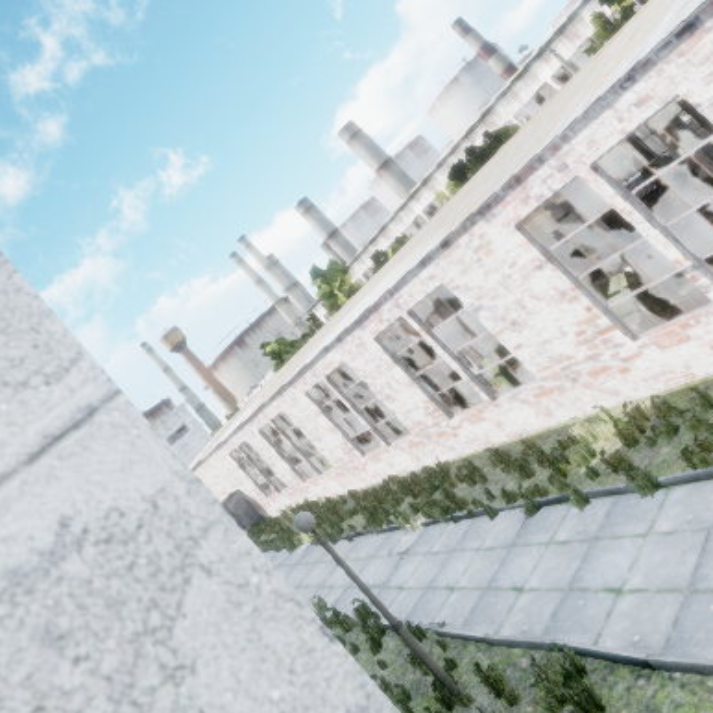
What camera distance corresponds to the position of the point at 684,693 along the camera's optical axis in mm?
7122

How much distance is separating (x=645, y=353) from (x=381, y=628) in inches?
297

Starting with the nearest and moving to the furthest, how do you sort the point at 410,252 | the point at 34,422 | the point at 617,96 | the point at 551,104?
the point at 34,422
the point at 617,96
the point at 551,104
the point at 410,252

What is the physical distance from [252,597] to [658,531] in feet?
32.1

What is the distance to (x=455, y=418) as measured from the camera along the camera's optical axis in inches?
689

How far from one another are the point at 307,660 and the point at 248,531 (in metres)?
35.6

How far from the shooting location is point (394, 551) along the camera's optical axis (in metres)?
16.0

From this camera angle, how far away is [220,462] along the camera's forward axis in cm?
3429

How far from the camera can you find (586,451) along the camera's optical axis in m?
12.5

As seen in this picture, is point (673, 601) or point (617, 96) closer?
point (673, 601)

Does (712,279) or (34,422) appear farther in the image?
(712,279)

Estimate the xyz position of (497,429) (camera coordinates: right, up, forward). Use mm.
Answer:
(3544, -1820, 16658)

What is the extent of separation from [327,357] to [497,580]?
31.9 feet

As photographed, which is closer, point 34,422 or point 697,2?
point 34,422

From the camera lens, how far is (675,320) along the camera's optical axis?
38.5ft

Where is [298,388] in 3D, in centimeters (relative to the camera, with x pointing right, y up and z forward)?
(-234, -114, 2241)

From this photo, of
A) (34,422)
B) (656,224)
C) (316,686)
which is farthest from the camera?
(656,224)

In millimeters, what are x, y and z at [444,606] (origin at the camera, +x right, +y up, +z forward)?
(1509, -4636, 12104)

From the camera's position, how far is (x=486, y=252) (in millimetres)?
13033

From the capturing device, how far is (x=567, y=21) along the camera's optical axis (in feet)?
133

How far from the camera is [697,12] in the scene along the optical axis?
27.3ft

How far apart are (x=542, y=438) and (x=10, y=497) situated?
49.9ft

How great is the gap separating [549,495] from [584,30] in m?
38.8
